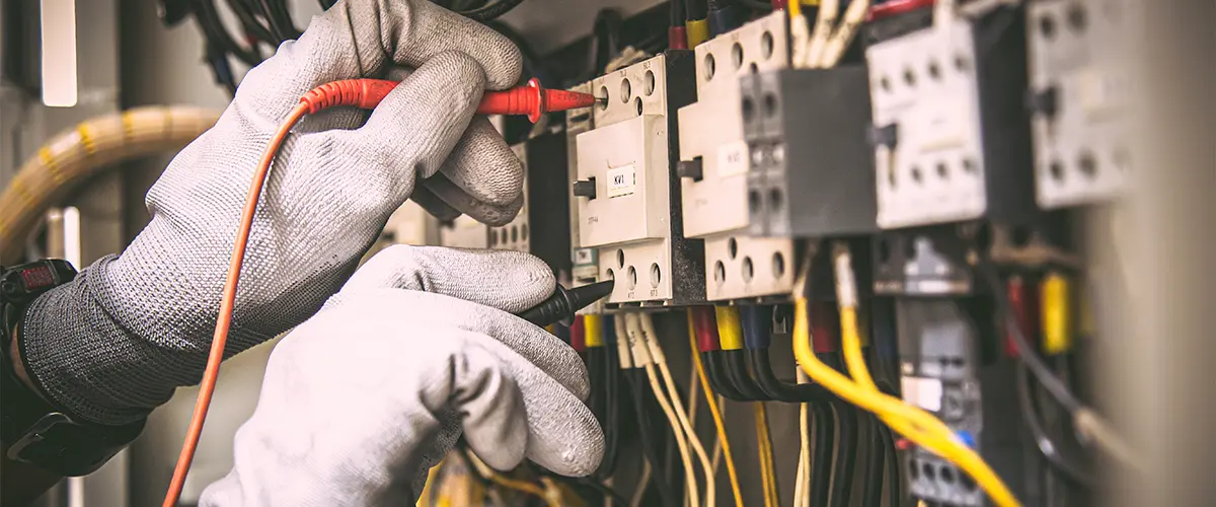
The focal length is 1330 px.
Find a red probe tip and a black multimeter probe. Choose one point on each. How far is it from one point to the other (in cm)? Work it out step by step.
Red probe tip: pixel (531, 101), depth ≈ 46.4 cm
Black multimeter probe: pixel (565, 304), depth ≈ 44.9 cm
Difference in the image plane ≈ 7.1 cm
Depth difference = 46.4 - 44.9 = 1.5 cm
Distance = sqrt(difference in the image plane^2 + depth difference^2) = sqrt(7.1^2 + 1.5^2) = 7.3 cm
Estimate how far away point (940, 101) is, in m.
0.332
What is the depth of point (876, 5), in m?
0.358
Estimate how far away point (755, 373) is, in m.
0.451
